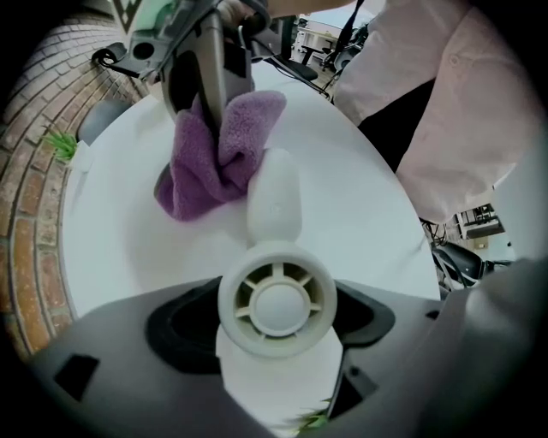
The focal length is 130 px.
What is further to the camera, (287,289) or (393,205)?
(393,205)

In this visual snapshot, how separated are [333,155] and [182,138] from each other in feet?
0.52

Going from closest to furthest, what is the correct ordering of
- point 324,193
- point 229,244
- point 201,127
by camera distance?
point 201,127 < point 229,244 < point 324,193

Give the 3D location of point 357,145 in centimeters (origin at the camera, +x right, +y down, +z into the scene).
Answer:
(12.2, -10.6, 15.7)

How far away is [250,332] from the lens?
7.3cm

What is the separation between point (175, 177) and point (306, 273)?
122mm

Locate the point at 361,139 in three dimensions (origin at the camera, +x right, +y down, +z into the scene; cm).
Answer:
(13.8, -12.5, 16.3)

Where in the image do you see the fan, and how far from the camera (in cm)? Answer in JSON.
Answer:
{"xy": [276, 298], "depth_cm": 7.7}

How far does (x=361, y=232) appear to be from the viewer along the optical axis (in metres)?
0.13

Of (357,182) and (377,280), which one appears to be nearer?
(377,280)

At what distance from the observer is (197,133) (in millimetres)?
69

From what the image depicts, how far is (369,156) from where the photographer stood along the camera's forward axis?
155mm

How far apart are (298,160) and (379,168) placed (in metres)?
0.13

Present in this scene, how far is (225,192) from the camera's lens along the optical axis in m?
0.10

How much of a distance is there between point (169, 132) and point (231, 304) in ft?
0.71

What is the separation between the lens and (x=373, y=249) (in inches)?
4.85

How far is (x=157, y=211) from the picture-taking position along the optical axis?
0.10 meters

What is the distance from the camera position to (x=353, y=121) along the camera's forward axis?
170 mm
